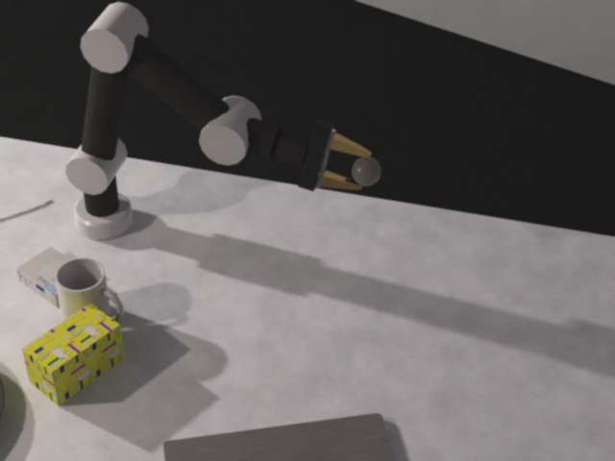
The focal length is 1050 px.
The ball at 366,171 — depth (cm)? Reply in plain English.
Somewhere near 153 centimeters.
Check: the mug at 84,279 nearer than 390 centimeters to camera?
yes
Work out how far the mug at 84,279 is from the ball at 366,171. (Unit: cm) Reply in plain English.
Estimated: 46 centimeters.
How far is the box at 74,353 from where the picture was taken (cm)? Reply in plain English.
Approximately 146 centimeters.
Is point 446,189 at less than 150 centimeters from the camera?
no
